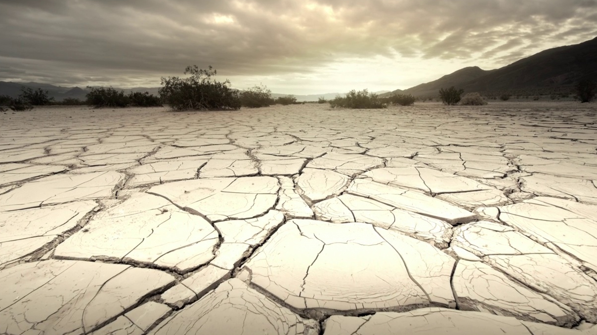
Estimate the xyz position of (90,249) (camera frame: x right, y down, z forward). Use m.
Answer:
(-0.97, 0.38, 1.16)

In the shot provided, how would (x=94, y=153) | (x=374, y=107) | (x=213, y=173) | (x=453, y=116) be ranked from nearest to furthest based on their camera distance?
(x=213, y=173), (x=94, y=153), (x=453, y=116), (x=374, y=107)

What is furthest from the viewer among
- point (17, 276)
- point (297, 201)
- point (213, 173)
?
point (213, 173)

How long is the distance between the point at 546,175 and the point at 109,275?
9.94 feet

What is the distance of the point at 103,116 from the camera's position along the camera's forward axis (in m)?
8.11

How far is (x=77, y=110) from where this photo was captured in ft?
35.5

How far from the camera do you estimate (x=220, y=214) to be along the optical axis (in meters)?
1.52

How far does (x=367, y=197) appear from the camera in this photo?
5.78 feet

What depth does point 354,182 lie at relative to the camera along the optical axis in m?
2.04

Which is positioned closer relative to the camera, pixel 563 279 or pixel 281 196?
pixel 563 279

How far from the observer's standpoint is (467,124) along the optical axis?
554cm

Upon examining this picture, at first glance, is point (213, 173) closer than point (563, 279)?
No

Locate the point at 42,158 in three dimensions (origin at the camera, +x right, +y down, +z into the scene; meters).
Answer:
(-2.76, -0.10, 2.70)

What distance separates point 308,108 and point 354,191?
1144 cm

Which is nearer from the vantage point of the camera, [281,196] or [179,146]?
[281,196]

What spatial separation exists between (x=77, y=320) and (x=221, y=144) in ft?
9.51

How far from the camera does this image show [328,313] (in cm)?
84

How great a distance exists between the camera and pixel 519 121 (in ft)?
18.6

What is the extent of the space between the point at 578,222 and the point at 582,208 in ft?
0.81

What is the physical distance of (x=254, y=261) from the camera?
3.61ft

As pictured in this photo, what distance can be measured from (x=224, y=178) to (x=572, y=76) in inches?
2340

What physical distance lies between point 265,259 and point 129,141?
3577 millimetres

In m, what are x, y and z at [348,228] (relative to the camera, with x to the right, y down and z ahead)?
(0.27, 0.33, 1.37)
